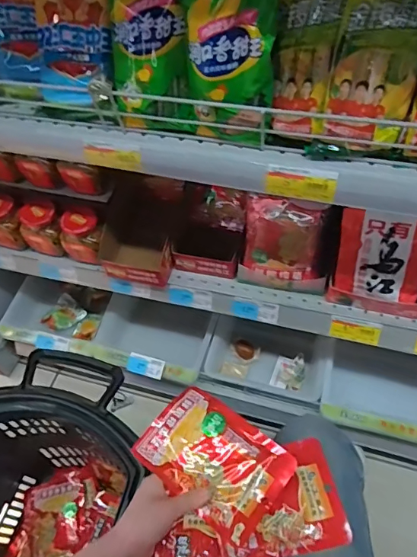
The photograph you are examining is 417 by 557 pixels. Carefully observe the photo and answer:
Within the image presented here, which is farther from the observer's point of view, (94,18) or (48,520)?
(48,520)

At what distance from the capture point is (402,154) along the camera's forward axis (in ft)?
1.596

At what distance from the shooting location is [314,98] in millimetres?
476

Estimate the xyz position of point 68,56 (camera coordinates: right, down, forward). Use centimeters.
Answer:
(-17.5, -27.7, 54.8)

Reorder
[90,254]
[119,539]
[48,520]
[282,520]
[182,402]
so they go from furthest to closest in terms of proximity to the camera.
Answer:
[48,520]
[90,254]
[182,402]
[282,520]
[119,539]

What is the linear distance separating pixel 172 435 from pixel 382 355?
1.991 feet

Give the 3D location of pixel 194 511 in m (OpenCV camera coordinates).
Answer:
(-0.016, 0.257, 0.482)

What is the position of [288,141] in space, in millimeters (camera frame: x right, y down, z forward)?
(93, -161, 516)

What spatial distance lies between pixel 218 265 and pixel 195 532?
427 mm

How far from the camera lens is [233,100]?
1.585 ft

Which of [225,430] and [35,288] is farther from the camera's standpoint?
[35,288]

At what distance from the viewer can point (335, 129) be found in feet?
1.568

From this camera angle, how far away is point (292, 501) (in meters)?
0.491

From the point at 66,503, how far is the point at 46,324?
399 mm

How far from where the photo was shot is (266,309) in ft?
2.528

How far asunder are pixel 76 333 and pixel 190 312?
31.1 centimetres

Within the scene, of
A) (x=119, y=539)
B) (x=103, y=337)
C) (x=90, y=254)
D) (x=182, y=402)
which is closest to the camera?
(x=119, y=539)

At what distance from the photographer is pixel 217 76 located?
1.530ft

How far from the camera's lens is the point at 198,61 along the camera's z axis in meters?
0.458

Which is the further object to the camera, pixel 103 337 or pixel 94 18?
pixel 103 337

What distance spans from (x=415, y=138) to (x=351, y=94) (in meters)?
0.084

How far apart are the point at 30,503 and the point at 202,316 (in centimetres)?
58.8

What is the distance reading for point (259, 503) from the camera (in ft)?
1.574
